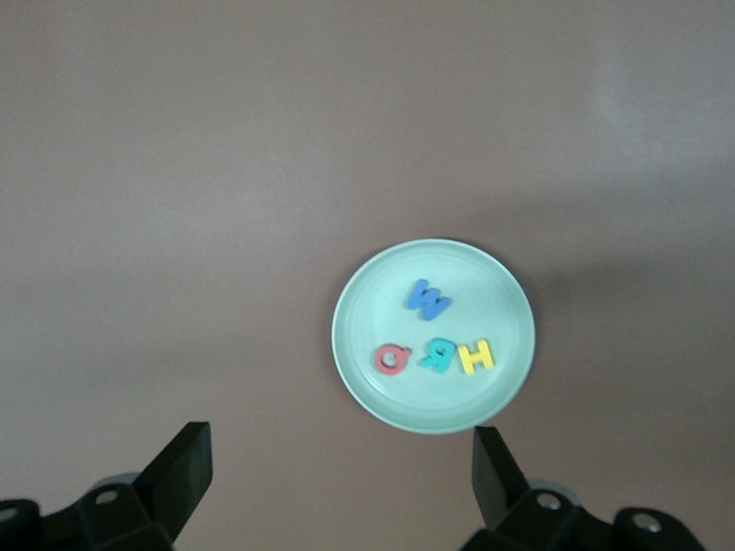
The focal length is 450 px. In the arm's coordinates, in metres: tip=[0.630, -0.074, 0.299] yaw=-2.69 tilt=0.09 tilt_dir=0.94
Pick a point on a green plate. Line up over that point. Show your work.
Green plate: at (368, 305)
Going straight down, the gripper lands at: (384, 302)
Offset right in the picture ≈ -0.017 m
Offset up in the picture ≈ -0.003 m
Picture right, in the arm's axes = (cos(yaw), sin(yaw)) = (cos(-2.69), sin(-2.69)) = (-0.900, -0.436)
Picture up, in the arm's axes = (-sin(yaw), cos(yaw)) = (0.436, -0.900)
Move = offset right · picture right + offset up · picture up = -0.017 · (-0.900, -0.436) + (-0.003) · (0.436, -0.900) = (0.014, 0.010) m
Target = tip + move = (0.630, -0.074) + (0.014, 0.010) = (0.644, -0.064) m
Distance to move = √(0.014² + 0.010²) = 0.017 m
Lined up before moving (within 0.02 m)? 0.017 < 0.02, so yes
